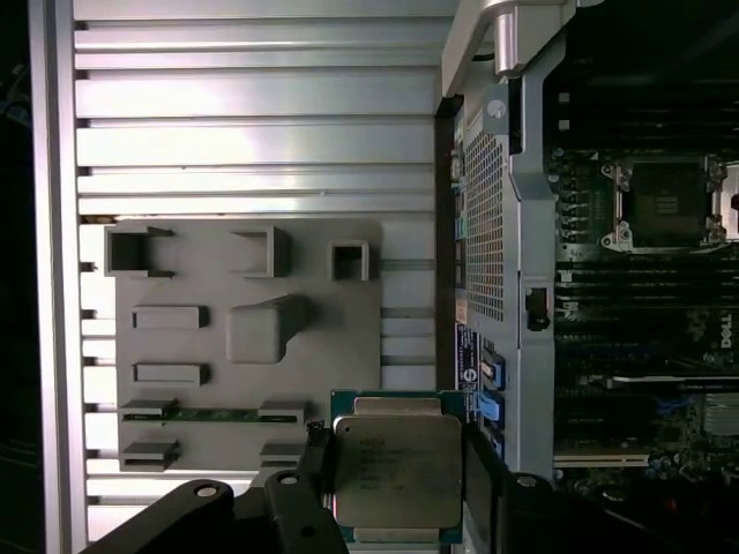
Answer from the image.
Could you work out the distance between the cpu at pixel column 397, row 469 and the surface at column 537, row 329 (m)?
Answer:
0.098 m
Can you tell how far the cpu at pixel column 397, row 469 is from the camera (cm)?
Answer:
15.1 cm
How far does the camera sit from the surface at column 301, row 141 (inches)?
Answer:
14.7 in
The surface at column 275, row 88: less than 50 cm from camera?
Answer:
yes
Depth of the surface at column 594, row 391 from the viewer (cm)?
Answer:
35.8 cm
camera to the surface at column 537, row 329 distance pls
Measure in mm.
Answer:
208 mm
